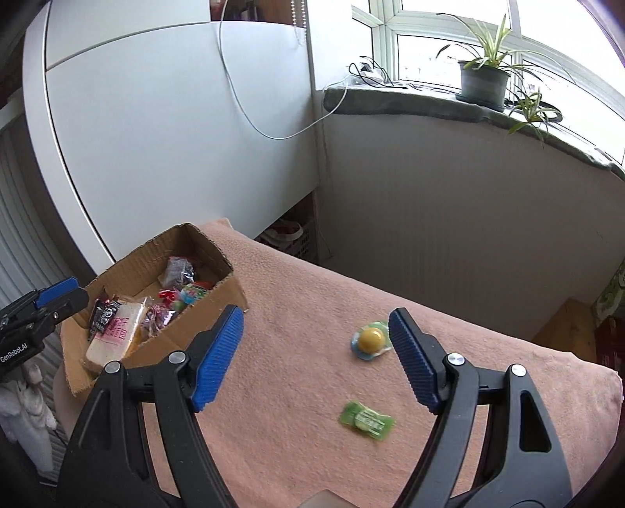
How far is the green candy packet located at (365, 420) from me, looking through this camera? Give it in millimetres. About 167 mm.
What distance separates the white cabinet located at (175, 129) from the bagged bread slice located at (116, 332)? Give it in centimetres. About 32.9 cm.
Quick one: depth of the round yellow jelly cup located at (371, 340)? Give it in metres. About 0.218 m.
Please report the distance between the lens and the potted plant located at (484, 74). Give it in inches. About 13.8 in.
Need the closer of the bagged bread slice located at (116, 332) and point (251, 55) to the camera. The bagged bread slice located at (116, 332).
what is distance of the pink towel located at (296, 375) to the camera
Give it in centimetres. About 21.2 cm.
